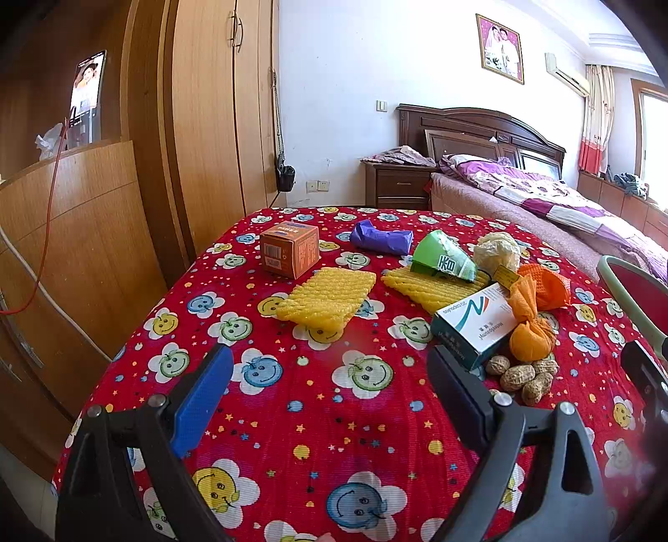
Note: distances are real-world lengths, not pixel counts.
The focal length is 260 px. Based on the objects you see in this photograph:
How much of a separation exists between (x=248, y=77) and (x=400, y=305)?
39.71 inches

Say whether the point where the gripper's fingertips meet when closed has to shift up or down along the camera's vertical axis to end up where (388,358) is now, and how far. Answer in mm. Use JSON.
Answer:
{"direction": "down", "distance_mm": 23}

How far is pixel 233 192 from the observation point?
0.699m

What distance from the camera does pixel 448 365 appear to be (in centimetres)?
8.6

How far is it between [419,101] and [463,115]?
1.346 ft

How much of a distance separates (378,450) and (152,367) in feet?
0.565

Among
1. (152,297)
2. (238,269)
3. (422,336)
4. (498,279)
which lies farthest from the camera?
(152,297)

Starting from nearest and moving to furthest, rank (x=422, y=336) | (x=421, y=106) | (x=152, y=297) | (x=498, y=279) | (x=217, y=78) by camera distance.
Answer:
(x=422, y=336)
(x=498, y=279)
(x=152, y=297)
(x=217, y=78)
(x=421, y=106)

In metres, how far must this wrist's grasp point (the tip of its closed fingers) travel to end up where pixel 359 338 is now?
0.062

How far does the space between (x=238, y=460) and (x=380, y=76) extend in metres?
2.212

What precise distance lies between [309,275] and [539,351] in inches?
8.86

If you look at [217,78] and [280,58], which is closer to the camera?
[217,78]

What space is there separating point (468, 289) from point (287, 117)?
193.3cm

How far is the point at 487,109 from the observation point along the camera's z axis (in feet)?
5.316

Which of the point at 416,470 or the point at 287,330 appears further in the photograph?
the point at 287,330

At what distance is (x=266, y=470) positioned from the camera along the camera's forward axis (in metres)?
0.103

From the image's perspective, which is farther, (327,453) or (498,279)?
(498,279)

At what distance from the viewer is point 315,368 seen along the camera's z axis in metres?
0.165

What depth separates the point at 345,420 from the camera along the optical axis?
13.0cm

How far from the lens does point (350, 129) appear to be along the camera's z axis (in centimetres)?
173.4

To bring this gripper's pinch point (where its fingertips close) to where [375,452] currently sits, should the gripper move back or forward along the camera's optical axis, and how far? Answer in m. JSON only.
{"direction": "back", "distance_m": 0.020}

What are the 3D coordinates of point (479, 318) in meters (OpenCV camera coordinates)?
(0.111, 0.032, 0.167)

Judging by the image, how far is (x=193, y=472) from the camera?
9.4 centimetres

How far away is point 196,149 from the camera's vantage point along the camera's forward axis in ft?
1.438

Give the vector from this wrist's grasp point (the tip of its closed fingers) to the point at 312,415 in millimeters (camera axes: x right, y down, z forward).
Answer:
(-10, 47, 3)

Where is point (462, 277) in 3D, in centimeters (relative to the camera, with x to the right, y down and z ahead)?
(12.3, 0.2, 21.9)

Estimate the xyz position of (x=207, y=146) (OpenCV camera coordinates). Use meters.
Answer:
(-0.286, -0.299, 0.492)
